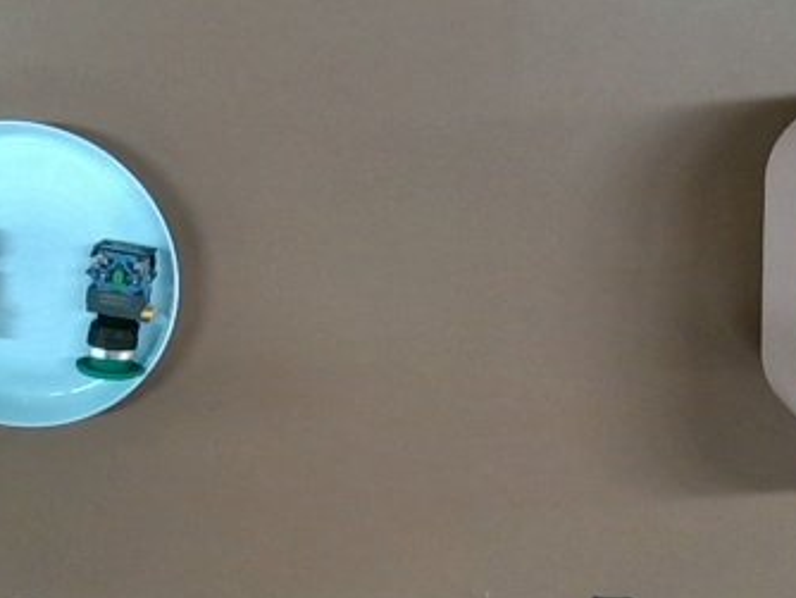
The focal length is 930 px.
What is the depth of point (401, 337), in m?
0.58
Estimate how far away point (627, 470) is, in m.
0.60
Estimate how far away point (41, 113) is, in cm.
54.1
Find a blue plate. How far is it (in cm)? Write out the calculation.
Pixel: (36, 191)
Opposite edges: (19, 122), (19, 425)
Span in pixels = 425 - 122 = 303 px
Actual span ≈ 18.4 cm
Depth = focal length * actual span / span in pixels = 930 * 18.4 / 303 = 56.5 cm
